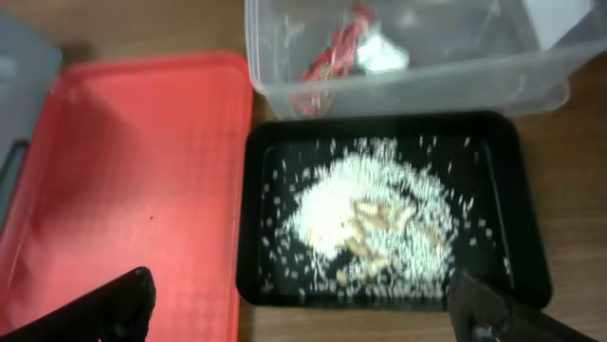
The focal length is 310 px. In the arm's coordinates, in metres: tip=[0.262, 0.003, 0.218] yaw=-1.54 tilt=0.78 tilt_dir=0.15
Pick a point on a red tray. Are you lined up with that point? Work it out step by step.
Red tray: pixel (127, 199)
Spot straight below the gripper: (326, 281)
Gap right in the picture ~ -0.236 m
Gap up in the picture ~ 0.089 m
Picture right, in the arm's axes = (cos(yaw), sin(yaw)) = (cos(-1.54), sin(-1.54)) = (0.031, -1.000)
Picture up, in the arm's axes = (-sin(yaw), cos(yaw)) = (1.000, 0.031)
Move = gap right * picture right + gap up * picture up = -0.236 * (0.031, -1.000) + 0.089 * (1.000, 0.031) = (0.082, 0.239) m
New position = tip + move = (0.262, 0.003) + (0.082, 0.239) = (0.344, 0.242) m
Distance to move = sqrt(0.082**2 + 0.239**2) = 0.253 m
Lined up (within 0.02 m)? 0.253 >= 0.02, so no
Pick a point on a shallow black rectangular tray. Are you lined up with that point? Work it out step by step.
Shallow black rectangular tray: pixel (477, 145)
Spot straight below the gripper: (326, 281)
Gap right in the picture ~ 0.164 m
Gap up in the picture ~ 0.137 m
Picture right, in the arm's axes = (cos(yaw), sin(yaw)) = (cos(-1.54), sin(-1.54)) = (0.031, -1.000)
Picture up, in the arm's axes = (-sin(yaw), cos(yaw)) = (1.000, 0.031)
Move = gap right * picture right + gap up * picture up = 0.164 * (0.031, -1.000) + 0.137 * (1.000, 0.031) = (0.142, -0.160) m
New position = tip + move = (0.262, 0.003) + (0.142, -0.160) = (0.404, -0.157) m
Distance to move = sqrt(0.142**2 + (-0.160)**2) = 0.214 m
Lined up (within 0.02 m)? 0.214 >= 0.02, so no
